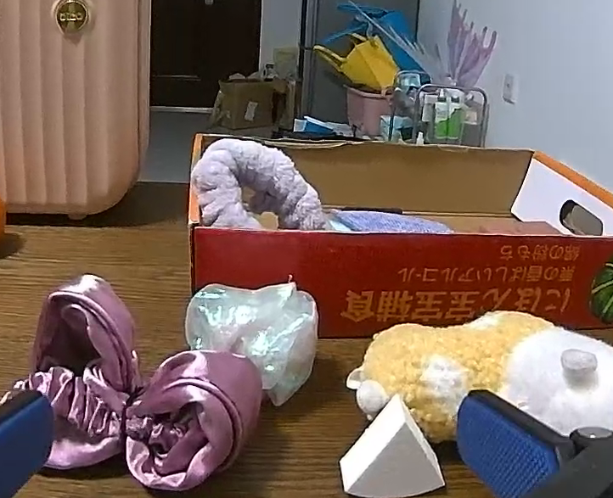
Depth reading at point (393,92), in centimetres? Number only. 227.6
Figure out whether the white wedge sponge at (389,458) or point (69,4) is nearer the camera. white wedge sponge at (389,458)
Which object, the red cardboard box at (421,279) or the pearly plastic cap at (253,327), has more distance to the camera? red cardboard box
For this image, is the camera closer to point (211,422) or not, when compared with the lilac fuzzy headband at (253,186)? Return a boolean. True
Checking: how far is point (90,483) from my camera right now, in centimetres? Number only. 24.4
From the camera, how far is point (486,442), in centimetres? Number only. 12.7
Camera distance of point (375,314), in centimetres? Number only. 36.9
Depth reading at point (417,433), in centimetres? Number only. 24.6
